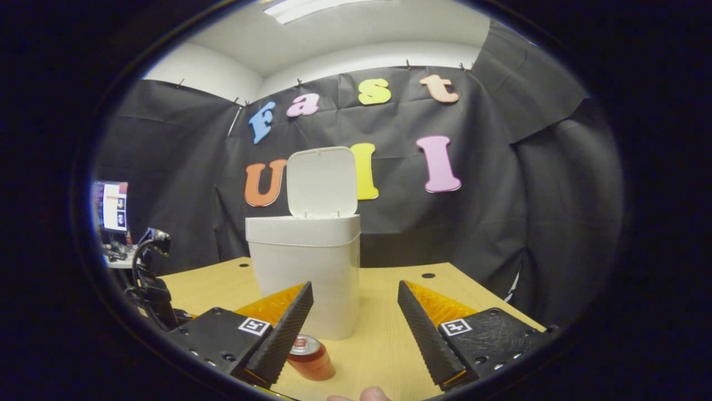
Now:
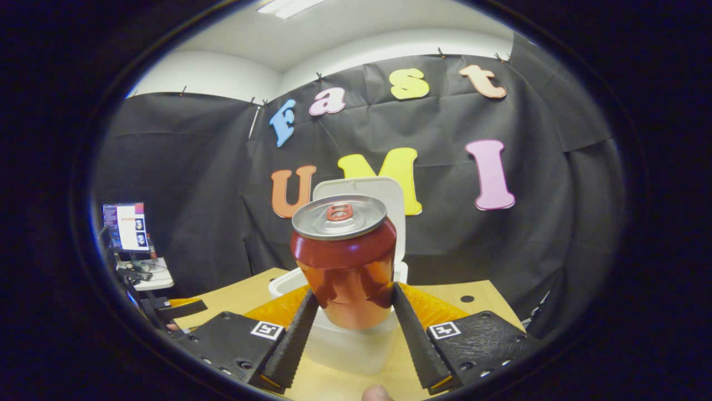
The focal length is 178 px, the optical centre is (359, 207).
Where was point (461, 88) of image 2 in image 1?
[419, 95]
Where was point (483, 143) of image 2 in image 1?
[431, 139]
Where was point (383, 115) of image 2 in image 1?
[349, 117]
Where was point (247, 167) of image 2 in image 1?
[224, 161]
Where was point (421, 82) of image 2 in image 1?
[385, 90]
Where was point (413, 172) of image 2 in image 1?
[370, 163]
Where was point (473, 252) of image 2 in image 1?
[427, 231]
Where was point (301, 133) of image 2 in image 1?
[277, 131]
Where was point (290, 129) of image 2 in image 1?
[267, 128]
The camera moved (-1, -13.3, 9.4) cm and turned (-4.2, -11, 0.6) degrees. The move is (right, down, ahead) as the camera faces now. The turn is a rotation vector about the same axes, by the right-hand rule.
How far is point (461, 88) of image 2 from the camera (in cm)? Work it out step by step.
Same point in image 1: (419, 95)
Lens distortion: too large to triangulate
Depth by eye: about 52.2 cm
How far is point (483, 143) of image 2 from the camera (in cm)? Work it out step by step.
Same point in image 1: (431, 139)
Lens distortion: too large to triangulate
Depth by eye: about 51.5 cm
